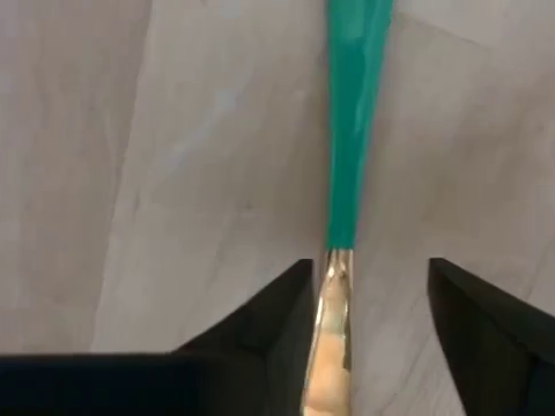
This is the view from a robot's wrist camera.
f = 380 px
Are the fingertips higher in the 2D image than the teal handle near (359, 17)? no
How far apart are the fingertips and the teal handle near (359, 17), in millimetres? 72 mm
